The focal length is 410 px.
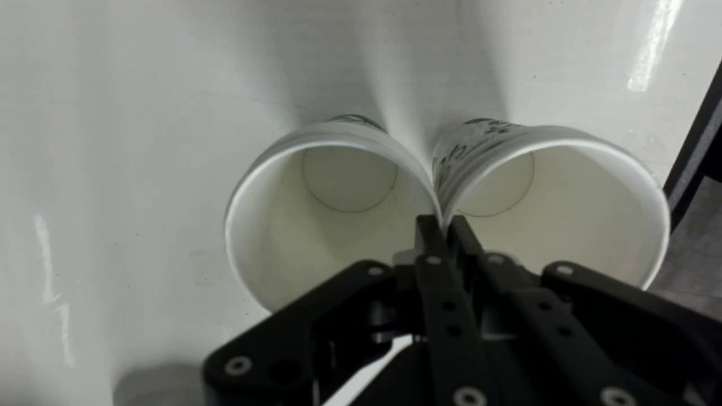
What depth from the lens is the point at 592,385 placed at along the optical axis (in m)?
0.071

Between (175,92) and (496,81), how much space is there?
0.736 ft

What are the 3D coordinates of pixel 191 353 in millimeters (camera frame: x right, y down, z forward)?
(-159, 138, 382)

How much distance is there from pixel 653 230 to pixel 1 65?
41.7cm

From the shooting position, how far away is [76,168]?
323 millimetres

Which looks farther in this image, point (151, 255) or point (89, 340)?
point (89, 340)

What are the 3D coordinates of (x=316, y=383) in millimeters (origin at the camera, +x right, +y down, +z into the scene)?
(-11, 39, 90)

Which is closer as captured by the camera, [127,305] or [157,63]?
[157,63]

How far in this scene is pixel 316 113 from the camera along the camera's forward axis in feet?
0.966

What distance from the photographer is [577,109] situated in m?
0.283

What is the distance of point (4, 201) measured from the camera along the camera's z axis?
33.8 cm

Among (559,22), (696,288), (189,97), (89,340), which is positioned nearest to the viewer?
(559,22)

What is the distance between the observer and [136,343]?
38.2cm

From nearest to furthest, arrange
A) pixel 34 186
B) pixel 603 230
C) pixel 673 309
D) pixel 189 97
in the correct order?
pixel 673 309 < pixel 603 230 < pixel 189 97 < pixel 34 186

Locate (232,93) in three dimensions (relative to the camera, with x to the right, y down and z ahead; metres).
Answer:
(-0.094, -0.078, 0.294)

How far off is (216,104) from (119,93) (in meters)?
0.071

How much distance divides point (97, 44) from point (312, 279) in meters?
0.231

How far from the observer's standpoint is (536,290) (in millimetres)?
104

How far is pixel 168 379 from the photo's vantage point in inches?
15.58

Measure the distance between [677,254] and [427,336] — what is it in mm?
1555

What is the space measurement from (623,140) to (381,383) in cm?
28.3

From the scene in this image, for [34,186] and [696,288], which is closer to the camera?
[34,186]

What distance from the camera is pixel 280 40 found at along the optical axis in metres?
0.279
